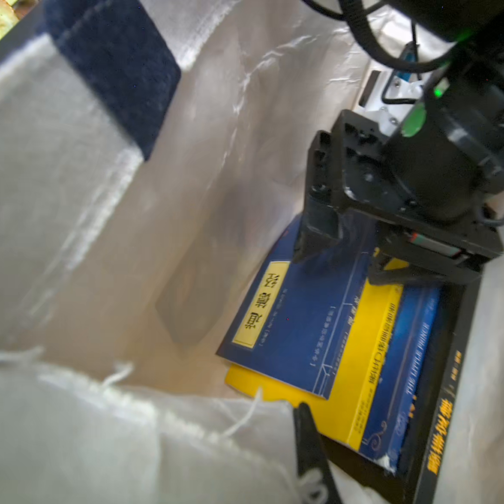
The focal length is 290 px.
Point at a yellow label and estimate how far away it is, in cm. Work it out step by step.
Location: (268, 292)
Edge pixels: (242, 345), (282, 261)
Size in pixels = √((282 − 242)² + (345 − 261)²) = 93 px
True size ≈ 8.5 cm
Distance from the camera = focal length × true size / size in pixels = 290 × 8.5 / 93 = 26.5 cm
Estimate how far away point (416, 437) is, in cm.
16.3
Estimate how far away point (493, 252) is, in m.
0.152
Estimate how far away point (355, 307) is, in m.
0.221
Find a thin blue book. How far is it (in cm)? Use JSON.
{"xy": [391, 409], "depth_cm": 17.5}
